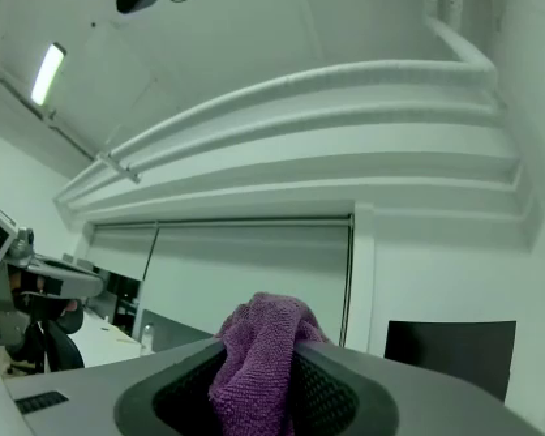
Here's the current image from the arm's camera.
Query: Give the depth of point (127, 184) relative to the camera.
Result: ~1.82 metres
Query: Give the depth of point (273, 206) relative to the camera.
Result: ~1.24 metres
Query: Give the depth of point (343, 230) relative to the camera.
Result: ~1.18 metres
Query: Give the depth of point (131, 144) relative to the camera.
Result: ~1.13 metres
